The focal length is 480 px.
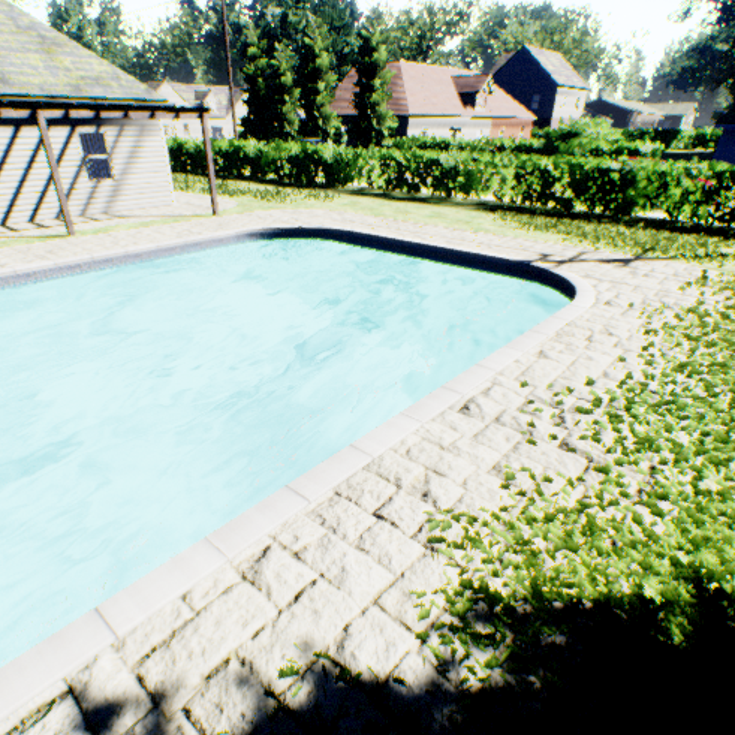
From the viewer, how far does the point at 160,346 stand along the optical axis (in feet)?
44.2

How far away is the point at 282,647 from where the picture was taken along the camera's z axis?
282 cm

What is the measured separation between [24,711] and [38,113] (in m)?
14.3

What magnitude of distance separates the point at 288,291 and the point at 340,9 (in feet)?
145

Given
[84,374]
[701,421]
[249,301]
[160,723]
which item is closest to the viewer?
[160,723]

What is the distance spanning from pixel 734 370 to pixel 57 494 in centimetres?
1007

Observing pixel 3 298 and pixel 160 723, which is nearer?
pixel 160 723

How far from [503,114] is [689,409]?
58.3 metres

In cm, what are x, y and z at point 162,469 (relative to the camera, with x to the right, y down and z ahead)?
(-368, 183, 832)

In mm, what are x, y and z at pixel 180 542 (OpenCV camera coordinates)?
(-2753, 2575, 6745)

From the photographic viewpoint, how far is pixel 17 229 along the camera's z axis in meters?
14.2

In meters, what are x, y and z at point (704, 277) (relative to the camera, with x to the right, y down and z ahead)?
(7.06, -1.85, 10.55)

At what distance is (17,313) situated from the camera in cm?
1052

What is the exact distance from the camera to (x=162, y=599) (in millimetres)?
3041

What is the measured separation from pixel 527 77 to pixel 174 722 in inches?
3021

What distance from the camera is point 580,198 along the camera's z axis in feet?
57.1

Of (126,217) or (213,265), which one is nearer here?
(213,265)

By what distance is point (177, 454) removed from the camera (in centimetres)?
877

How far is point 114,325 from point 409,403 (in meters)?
7.85

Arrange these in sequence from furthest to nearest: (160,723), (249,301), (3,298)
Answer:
(249,301), (3,298), (160,723)

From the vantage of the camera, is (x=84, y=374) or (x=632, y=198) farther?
(x=632, y=198)

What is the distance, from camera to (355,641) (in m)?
2.87

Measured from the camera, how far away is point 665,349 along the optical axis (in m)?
7.14
